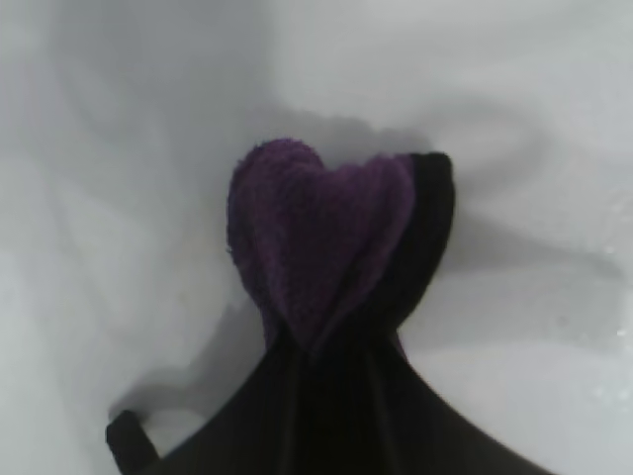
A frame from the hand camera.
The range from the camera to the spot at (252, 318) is 146 mm.
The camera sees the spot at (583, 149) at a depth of 116 mm.
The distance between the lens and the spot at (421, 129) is 124 mm.
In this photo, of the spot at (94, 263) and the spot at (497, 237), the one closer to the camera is the spot at (497, 237).
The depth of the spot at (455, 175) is 125 mm.
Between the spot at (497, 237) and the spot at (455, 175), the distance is 18 mm.
